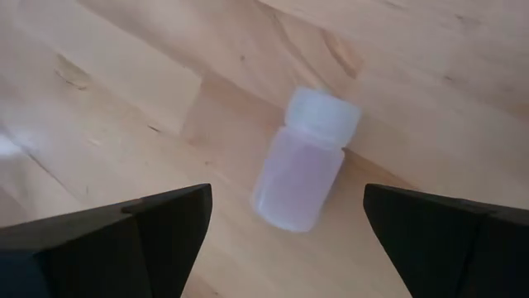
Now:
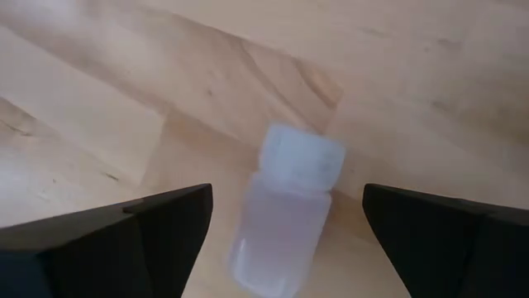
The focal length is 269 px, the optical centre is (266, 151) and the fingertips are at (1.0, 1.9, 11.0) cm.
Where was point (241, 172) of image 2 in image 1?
[268, 128]
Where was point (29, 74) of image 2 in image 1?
[83, 35]
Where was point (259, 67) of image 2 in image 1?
[288, 35]
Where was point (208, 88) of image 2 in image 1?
[242, 54]
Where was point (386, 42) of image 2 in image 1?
[407, 18]
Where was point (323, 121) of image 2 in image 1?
[343, 86]
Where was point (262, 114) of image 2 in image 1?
[288, 78]
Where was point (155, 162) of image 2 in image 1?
[192, 118]
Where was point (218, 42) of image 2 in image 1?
[254, 11]
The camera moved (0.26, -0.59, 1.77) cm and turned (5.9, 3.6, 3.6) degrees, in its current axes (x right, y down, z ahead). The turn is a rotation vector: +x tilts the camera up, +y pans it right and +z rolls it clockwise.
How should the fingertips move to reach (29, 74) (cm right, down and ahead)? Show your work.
Same point in image 1: (83, 35)
Lens distortion: small
Without the rotation = (83, 35) rotated by (-5.9, -3.6, -3.6) degrees = (58, 74)
Shift in x = 58 − 29 = 29 px
Pixels from centre = 58 − 266 = -208 px
Depth = (focal length × move right − pixels from centre × move ahead) / shift = (269 × 0.26 − (-208) × 1.77) / 29 = (69.94 − (-368.16)) / 29 = 438.1 / 29 = 15.1 cm
Right of the camera ≈ -13.5 cm
Down from the camera ≈ -4.4 cm
Offset = (right, down, depth) − fingertips = (-13.5, -4.4, 15.1) − (1.0, 1.9, 11.0) = (-14.5, -6.3, 4.1) cm
Between the fingers? no
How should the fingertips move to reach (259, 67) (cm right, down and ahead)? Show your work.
Same point in image 1: (288, 35)
Lens distortion: small
Without the rotation = (288, 35) rotated by (-5.9, -3.6, -3.6) degrees = (264, 66)
Shift in x = 264 − 259 = 5 px, too small to triangulate
Depth ≈ 11.3 cm
Right of the camera = (x − centre x) × depth / focal length = (259 − 266) × 11.3 / 269 = -0.3 cm
Down from the camera = (y − centre y) × depth / focal length = (67 − 151) × 11.3 / 269 = -3.5 cm
Offset = (right, down, depth) − fingertips = (-0.3, -3.5, 11.3) − (1.0, 1.9, 11.0) = (-1.3, -5.4, 0.3) cm
Between the fingers? no
